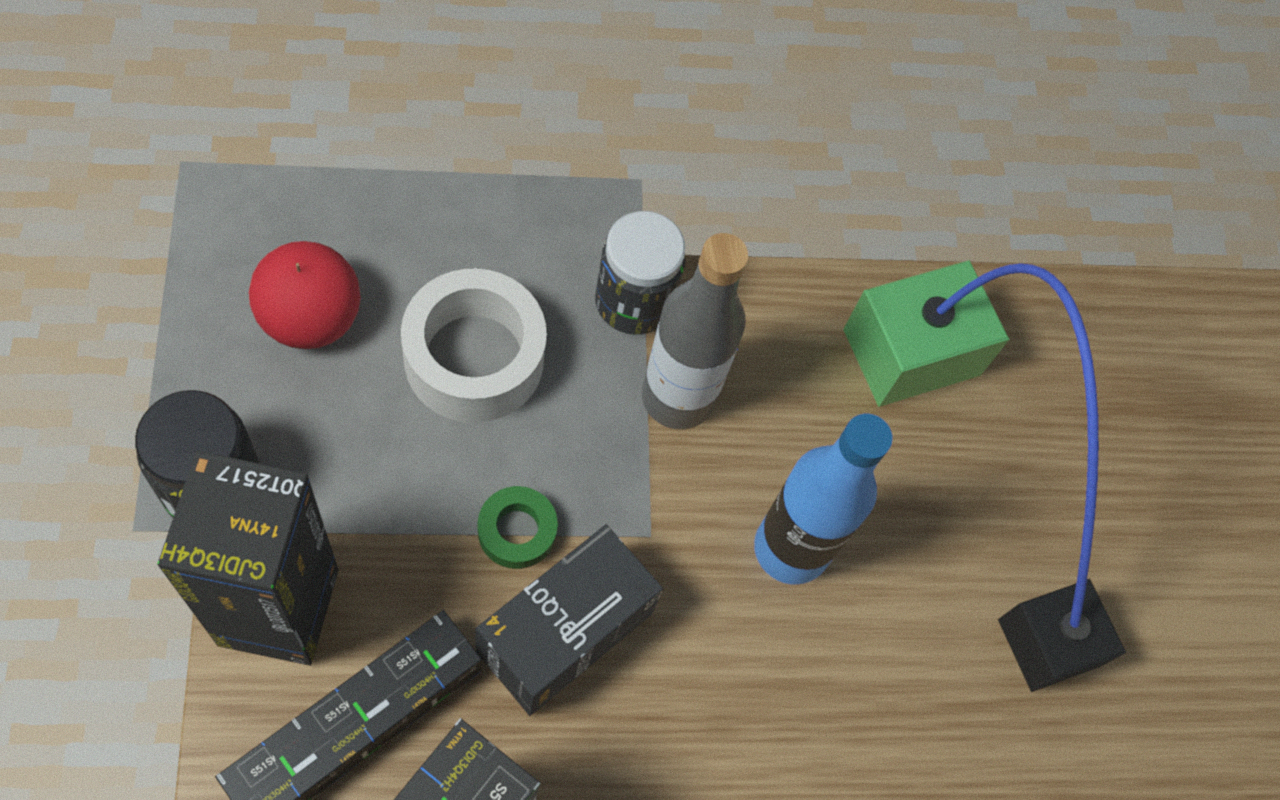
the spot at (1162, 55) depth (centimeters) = 236.7
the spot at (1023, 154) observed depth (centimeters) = 225.4
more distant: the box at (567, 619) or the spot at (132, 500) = spot at (132, 500)
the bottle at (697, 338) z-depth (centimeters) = 96.2
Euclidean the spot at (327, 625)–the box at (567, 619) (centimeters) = 18.6
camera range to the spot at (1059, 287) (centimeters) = 90.9
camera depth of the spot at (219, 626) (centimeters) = 93.1
